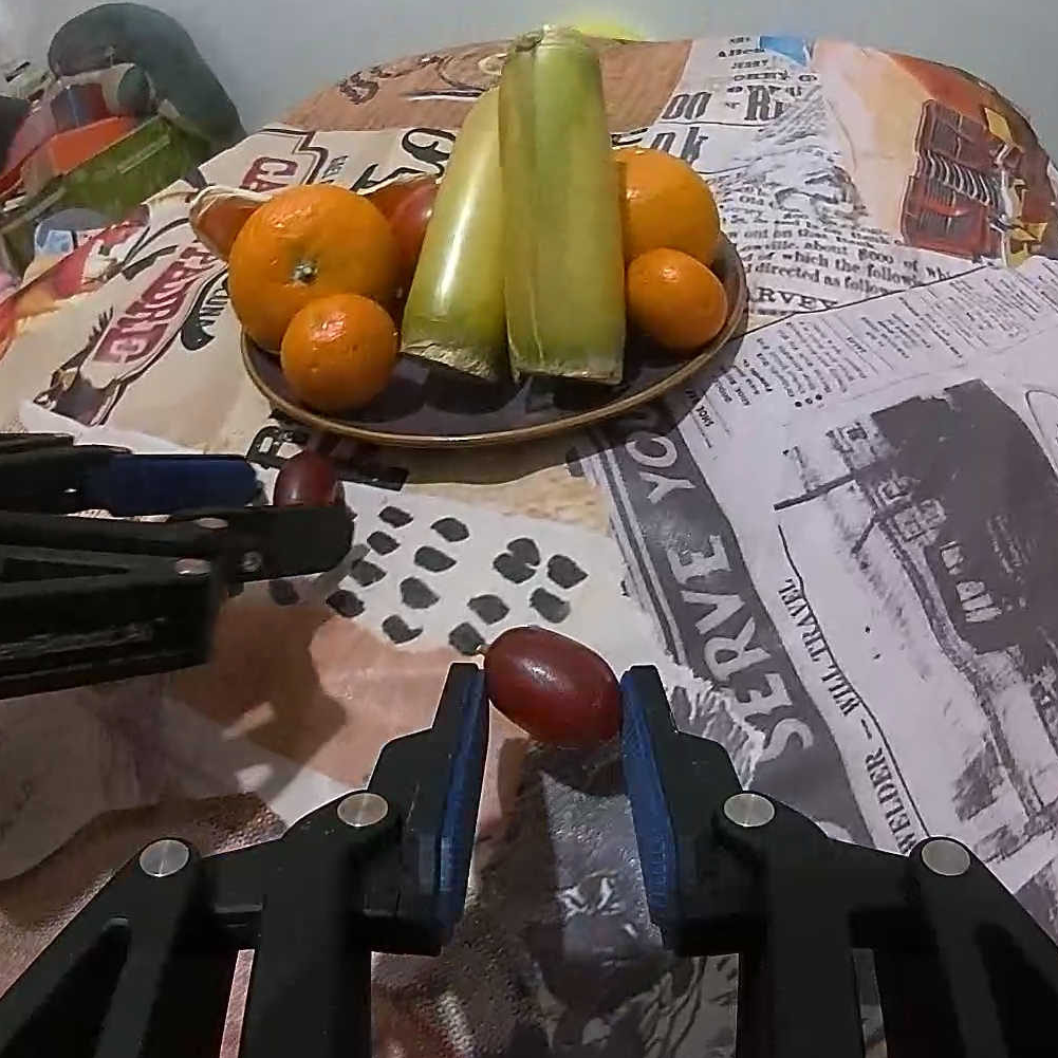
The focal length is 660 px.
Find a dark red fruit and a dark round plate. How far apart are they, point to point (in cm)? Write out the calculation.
Dark red fruit: at (551, 685), depth ~ 11.2 cm
Dark round plate: at (427, 408), depth ~ 20.8 cm
Gap across the image ~ 7.7 cm
Depth gap = 20.8 - 11.2 = 9.6 cm
Straight-line distance = sqrt(gap across the image**2 + depth gap**2) = sqrt(7.7**2 + 9.6**2) = 12.3 cm
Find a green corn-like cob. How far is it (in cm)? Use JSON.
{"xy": [556, 150], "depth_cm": 16.4}
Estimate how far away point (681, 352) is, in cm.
19.7
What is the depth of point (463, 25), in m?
1.042
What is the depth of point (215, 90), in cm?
114.7
